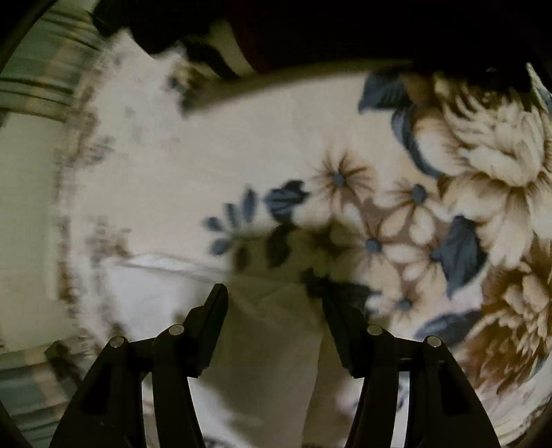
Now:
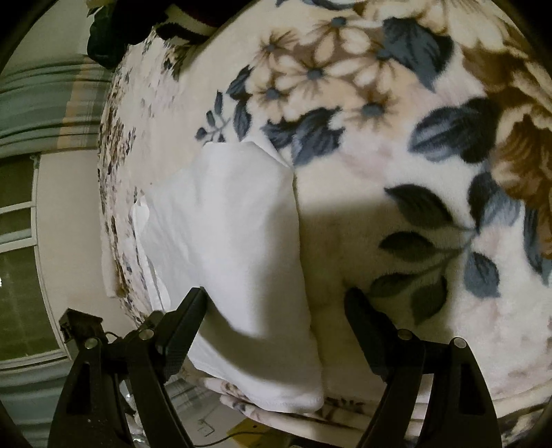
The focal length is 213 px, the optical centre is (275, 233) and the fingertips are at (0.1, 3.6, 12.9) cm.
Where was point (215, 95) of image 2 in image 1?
[243, 189]
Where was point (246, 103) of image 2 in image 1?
[289, 233]
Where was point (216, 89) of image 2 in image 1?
[247, 181]
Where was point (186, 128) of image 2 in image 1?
[188, 198]
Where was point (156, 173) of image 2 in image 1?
[135, 222]
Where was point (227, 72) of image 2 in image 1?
[267, 166]
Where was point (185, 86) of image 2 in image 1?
[196, 136]
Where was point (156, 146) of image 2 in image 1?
[140, 187]
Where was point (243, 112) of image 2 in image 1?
[282, 240]
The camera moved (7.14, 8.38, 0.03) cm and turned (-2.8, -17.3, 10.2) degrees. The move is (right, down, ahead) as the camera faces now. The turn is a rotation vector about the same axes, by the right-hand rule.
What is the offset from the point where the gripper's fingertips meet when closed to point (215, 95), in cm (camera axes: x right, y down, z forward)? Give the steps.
In image 1: (243, 189)
Lens distortion: too large to triangulate
Estimated depth ≈ 15.8 cm
Right of the camera ≈ -5.4 cm
Down from the camera ≈ -12.5 cm
Offset = (right, down, depth) − fingertips = (-5.4, -12.5, 15.8) − (0.1, 3.6, 12.9) = (-5.5, -16.1, 2.9) cm
Between the fingers? no
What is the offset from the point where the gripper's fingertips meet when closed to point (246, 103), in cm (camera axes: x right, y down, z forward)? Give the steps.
In image 1: (289, 233)
Lens distortion: too large to triangulate
Estimated depth ≈ 13.6 cm
Right of the camera ≈ -2.1 cm
Down from the camera ≈ -9.7 cm
Offset = (right, down, depth) − fingertips = (-2.1, -9.7, 13.6) − (0.1, 3.6, 12.9) = (-2.2, -13.3, 0.7) cm
Between the fingers? no
